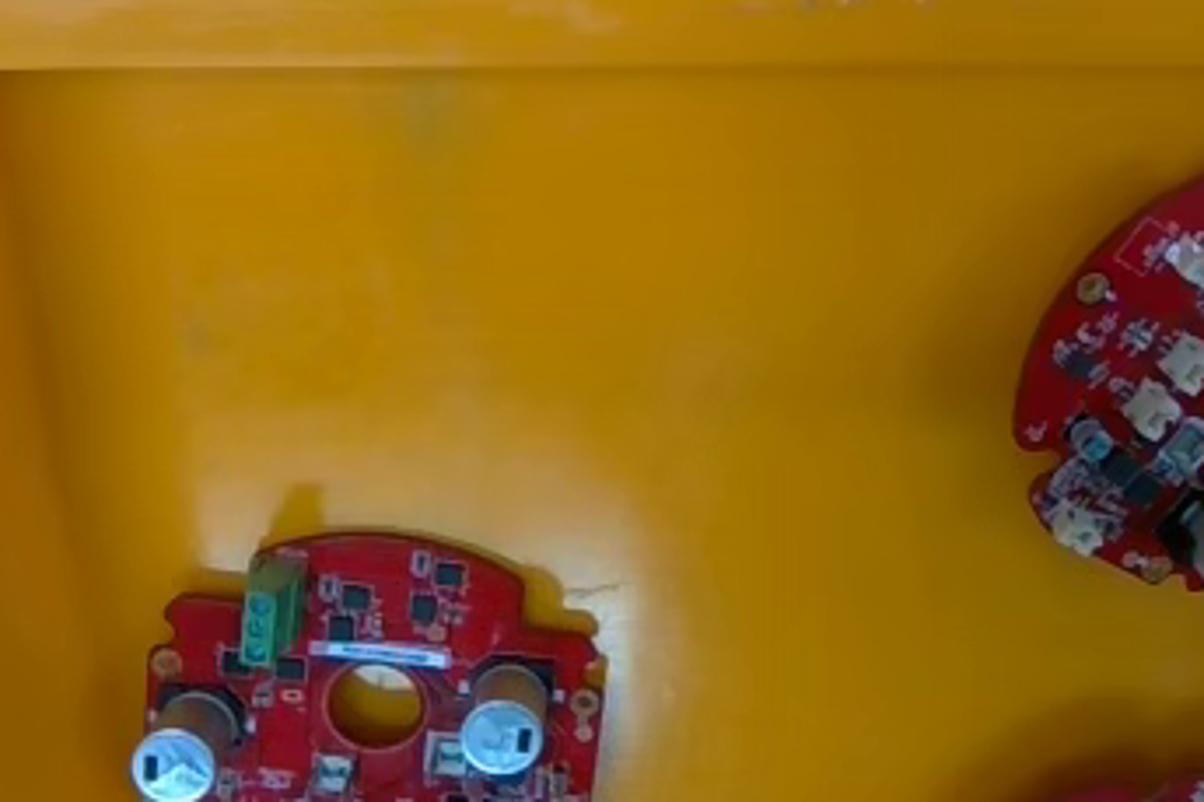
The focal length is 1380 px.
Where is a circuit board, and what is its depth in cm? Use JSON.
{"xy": [295, 733], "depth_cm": 27.9}
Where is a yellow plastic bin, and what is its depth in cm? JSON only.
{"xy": [684, 103], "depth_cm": 24.5}
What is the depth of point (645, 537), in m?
0.28
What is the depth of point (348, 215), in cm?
25.0
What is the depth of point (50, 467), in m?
0.27
